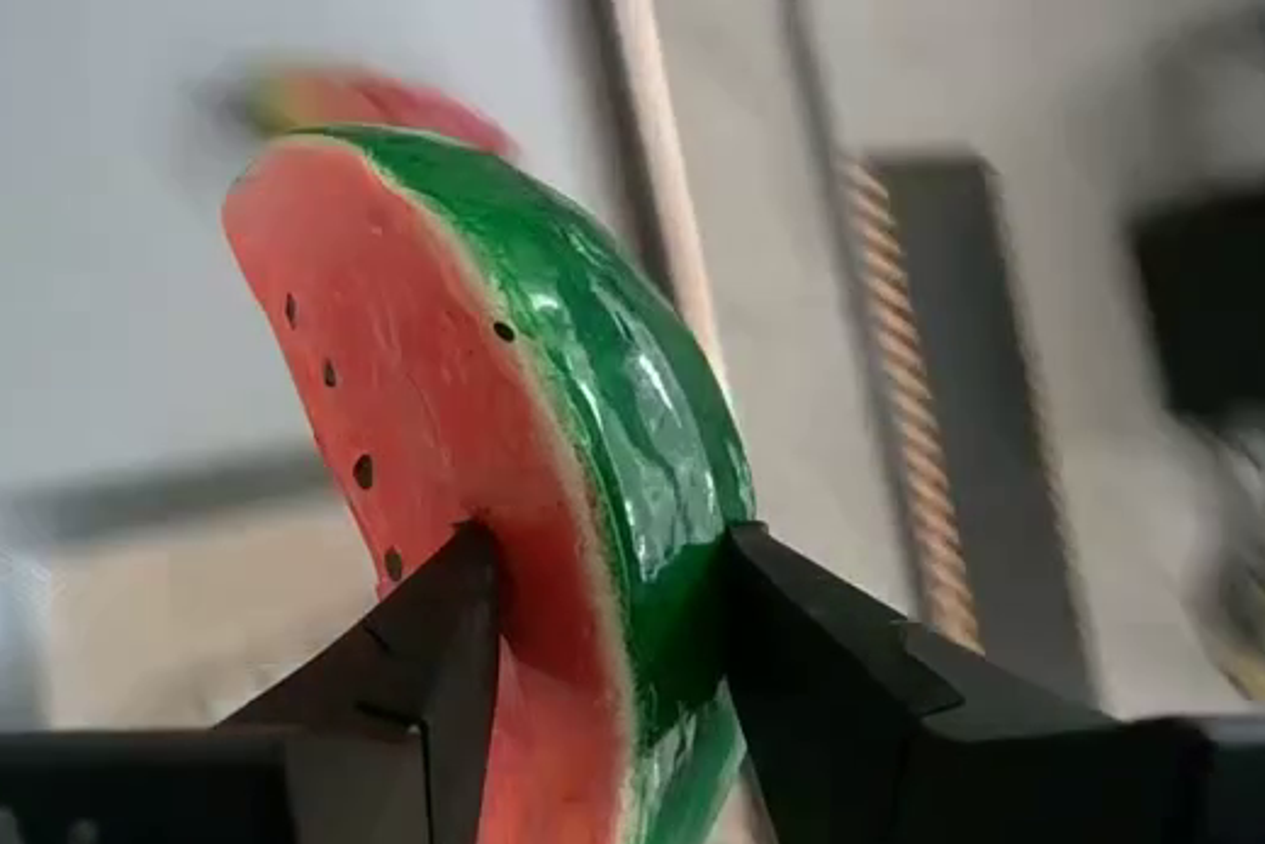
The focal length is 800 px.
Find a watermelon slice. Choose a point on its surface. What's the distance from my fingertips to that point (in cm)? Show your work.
Where the fingertips would meet: pixel (629, 572), depth ~ 10.9 cm
Watermelon slice: pixel (504, 378), depth ~ 9.1 cm
Ahead = object depth - fingertip depth = 9.1 - 10.9 = -1.8 cm
Right of the fingertips ~ -1.6 cm
Down from the fingertips ~ -2.5 cm
Straight-line distance = sqrt(ahead**2 + right**2 + down**2) = sqrt((-1.8)**2 + (-1.6)**2 + (-2.5)**2) = 3.5 cm
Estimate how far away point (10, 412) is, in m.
0.302
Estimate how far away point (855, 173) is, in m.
1.823
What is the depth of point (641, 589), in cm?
8.9
